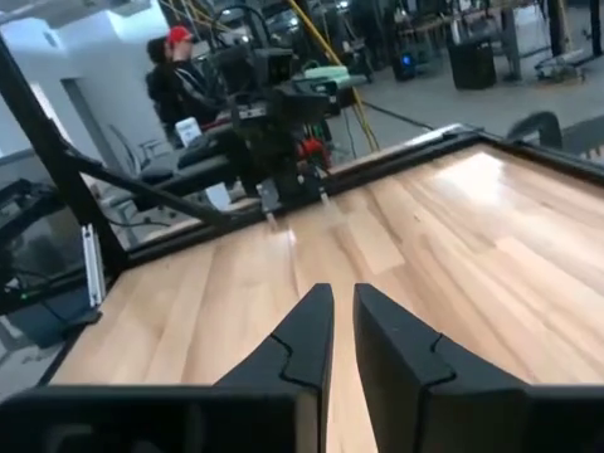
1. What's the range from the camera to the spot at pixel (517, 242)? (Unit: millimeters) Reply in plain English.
In camera coordinates, the spot at pixel (517, 242) has a depth of 450 mm.
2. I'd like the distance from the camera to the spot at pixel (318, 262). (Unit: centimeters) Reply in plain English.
From where the picture was taken, the spot at pixel (318, 262) is about 56.6 cm away.
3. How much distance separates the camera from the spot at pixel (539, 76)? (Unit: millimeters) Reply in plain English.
The spot at pixel (539, 76) is at a depth of 4317 mm.
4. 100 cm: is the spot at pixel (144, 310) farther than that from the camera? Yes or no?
No
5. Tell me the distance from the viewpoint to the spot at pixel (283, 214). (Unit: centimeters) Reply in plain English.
The camera is separated from the spot at pixel (283, 214) by 79.2 cm.
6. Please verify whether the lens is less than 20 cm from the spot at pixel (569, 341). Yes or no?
No
